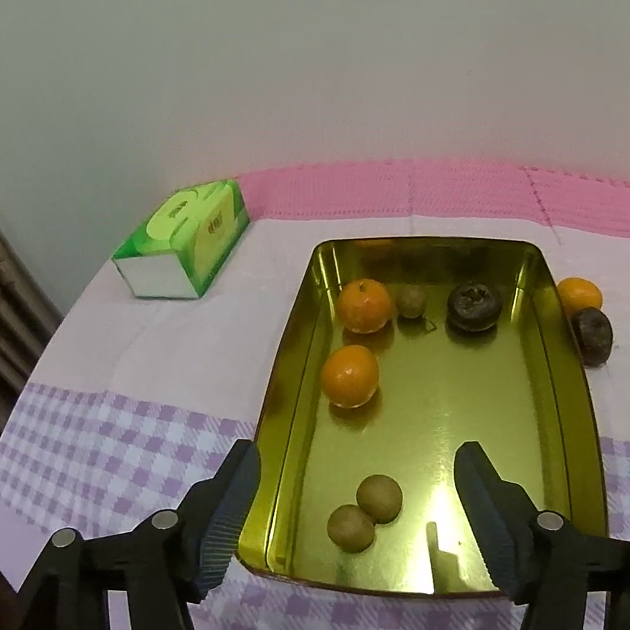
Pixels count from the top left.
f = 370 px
Prompt: What's the grasp width for the dark fruit seen at 472,305 (metres)? Answer in a sentence.
Response: In reality, the dark fruit seen at 472,305 is 0.043 meters wide.

Prompt: Give me the direct distance from the gold tray seen at 573,423 to the green tissue box seen at 183,240. (Unit: metres) Answer in a sentence.
Response: The distance of the gold tray seen at 573,423 from the green tissue box seen at 183,240 is about 0.355 meters.

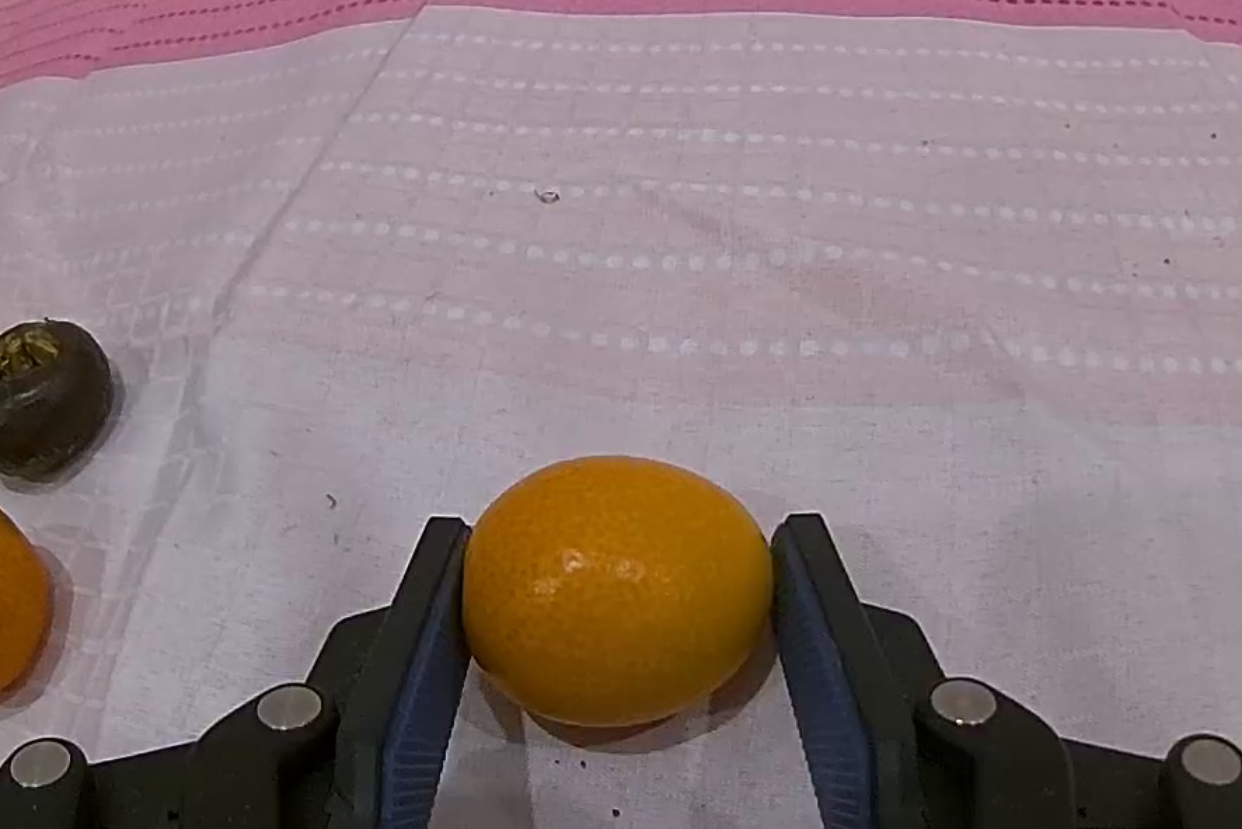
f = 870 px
Prompt: What's the grasp width for the large orange seen at 613,589 (metres)? Answer in a sentence.
Response: In reality, the large orange seen at 613,589 is 0.039 meters wide.

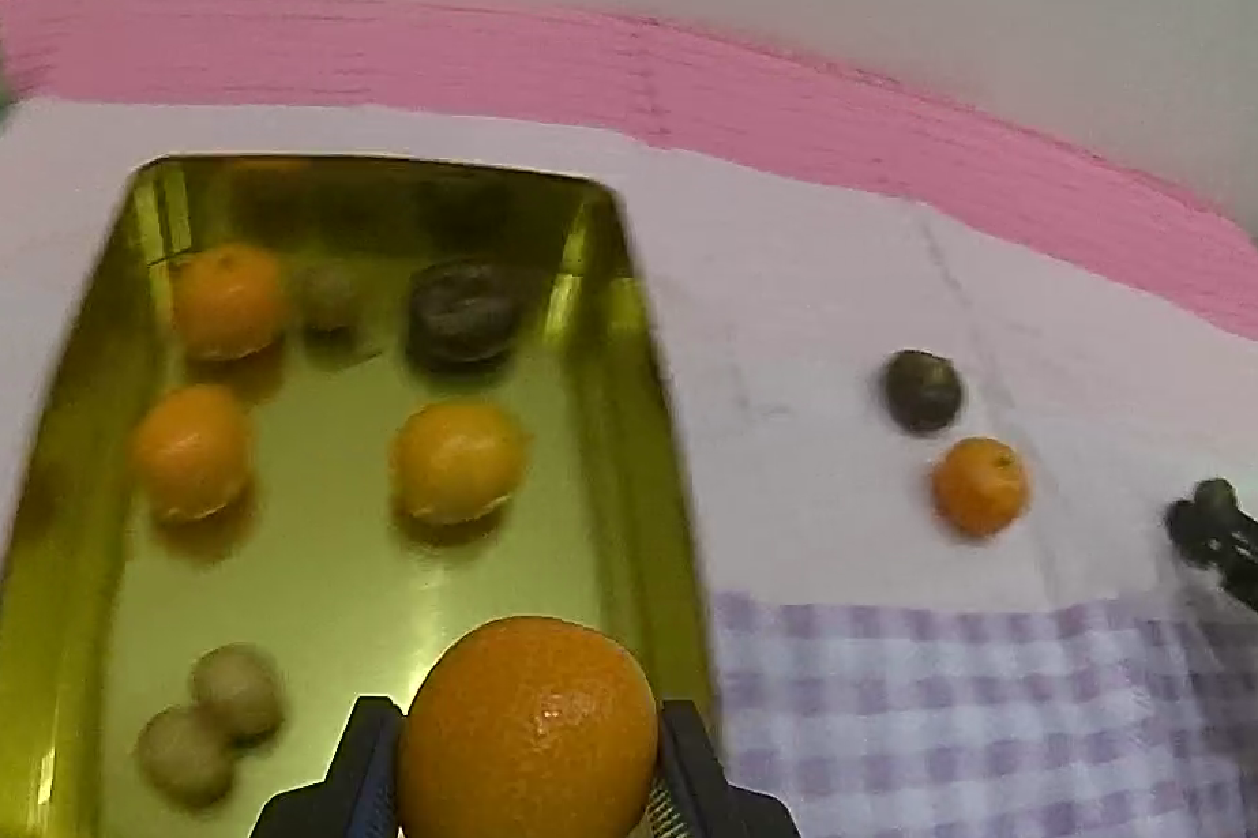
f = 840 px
Prompt: What's the grasp width for the dark brown fruit seen at 462,312 (metres)? Answer in a sentence.
Response: In reality, the dark brown fruit seen at 462,312 is 0.040 meters wide.

